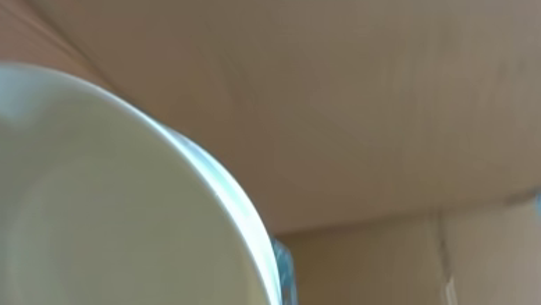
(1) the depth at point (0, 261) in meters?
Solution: 0.117
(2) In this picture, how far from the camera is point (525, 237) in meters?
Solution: 1.126
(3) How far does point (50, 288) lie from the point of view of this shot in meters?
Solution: 0.117
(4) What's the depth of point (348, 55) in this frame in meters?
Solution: 0.602
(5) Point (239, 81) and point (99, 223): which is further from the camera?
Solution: point (239, 81)
